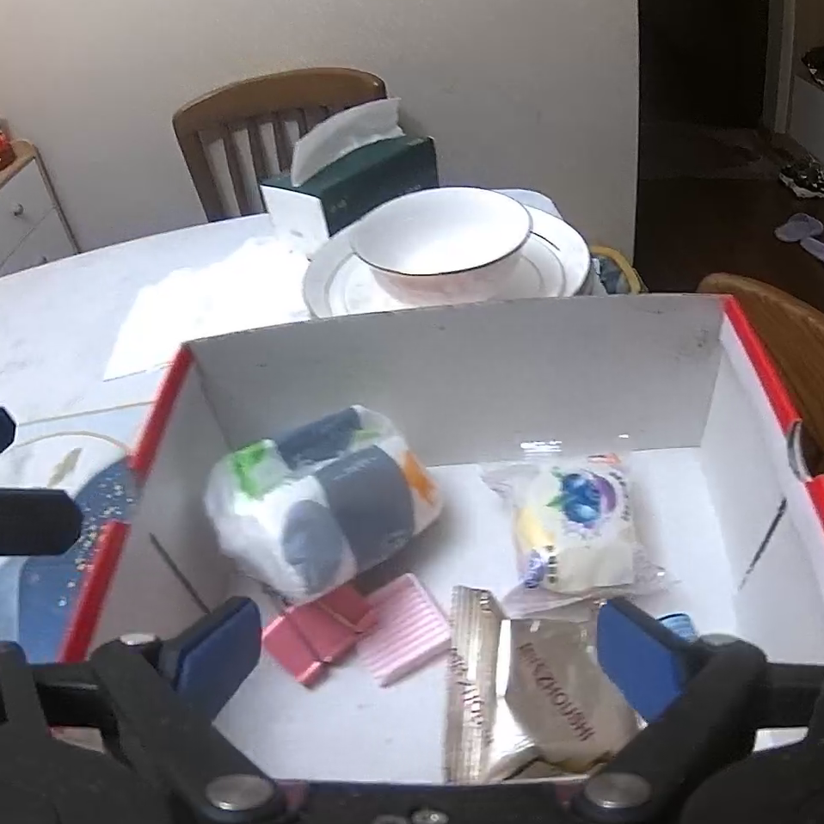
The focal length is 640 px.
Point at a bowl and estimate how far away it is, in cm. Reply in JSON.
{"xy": [433, 244], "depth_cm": 42.9}
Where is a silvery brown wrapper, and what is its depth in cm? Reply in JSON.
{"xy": [533, 706], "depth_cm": 23.6}
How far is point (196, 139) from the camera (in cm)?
113.3
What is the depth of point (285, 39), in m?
1.027
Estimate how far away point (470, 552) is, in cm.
33.4
